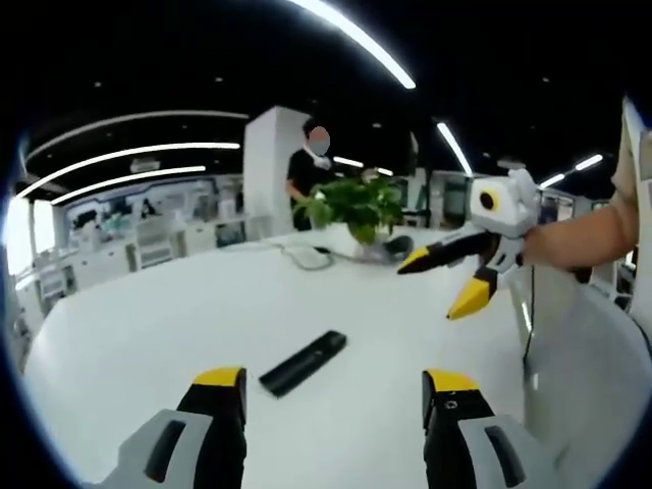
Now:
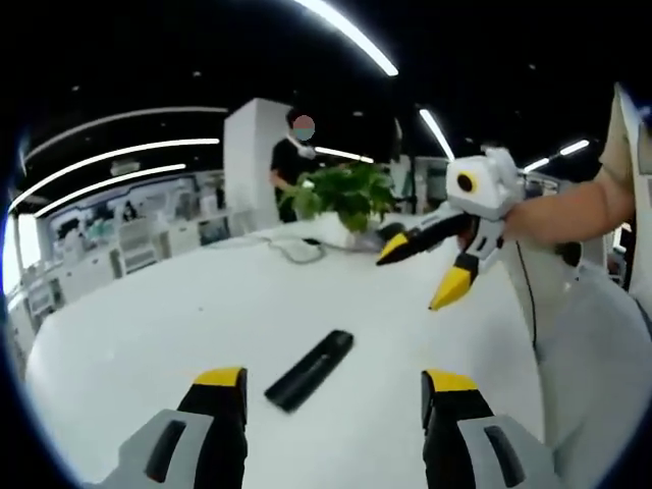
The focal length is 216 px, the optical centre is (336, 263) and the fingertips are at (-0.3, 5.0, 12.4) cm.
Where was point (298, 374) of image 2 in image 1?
[292, 365]
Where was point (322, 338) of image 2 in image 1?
[318, 337]
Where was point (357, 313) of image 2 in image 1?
[360, 320]
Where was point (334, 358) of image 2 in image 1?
[327, 354]
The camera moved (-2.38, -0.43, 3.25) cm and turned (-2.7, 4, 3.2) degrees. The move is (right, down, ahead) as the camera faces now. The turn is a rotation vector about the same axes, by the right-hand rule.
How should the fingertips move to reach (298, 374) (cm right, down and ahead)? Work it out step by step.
Same point in image 1: (292, 365)
Lens distortion: large, but it has little effect on this depth
Corrected for the turn = (292, 365) rotated by (2.7, -4, -3.2) degrees = (283, 357)
Parallax in y = 357 − 374 = -17 px
Pixels from centre = 357 − 263 = 94 px
Depth = (focal length × move down − pixels from centre × move ahead) ÷ parallax = (216 × (-0.43) − 94 × 3.25) ÷ (-17) = (-92.88 − 305.5) ÷ (-17) = -398.38 ÷ (-17) = 23.4 cm
Right of the camera ≈ -4.6 cm
Down from the camera ≈ 13.4 cm
From the fingertips = (right, down, depth) − fingertips = (-4.6, 13.4, 23.4) − (-0.3, 5.0, 12.4) = (-4.3, 8.4, 11.0) cm
If I closed now, would that point be between the fingertips? no
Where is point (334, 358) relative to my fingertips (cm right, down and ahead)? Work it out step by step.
Same point in image 1: (327, 354)
Lens distortion: small
Corrected for the turn = (327, 354) rotated by (2.7, -4, -3.2) degrees = (317, 343)
Parallax in x = 317 − 334 = -17 px
Pixels from centre = 317 − 336 = -19 px
Depth = (focal length × move right − pixels from centre × move ahead) ÷ parallax = (216 × (-2.38) − (-19) × 3.25) ÷ (-17) = (-514.08 − (-61.75)) ÷ (-17) = -452.33 ÷ (-17) = 26.6 cm
Right of the camera ≈ -0.3 cm
Down from the camera ≈ 12.5 cm
From the fingertips = (right, down, depth) − fingertips = (-0.3, 12.5, 26.6) − (-0.3, 5.0, 12.4) = (0.0, 7.5, 14.2) cm
If I closed now, would that point be between the fingertips? no
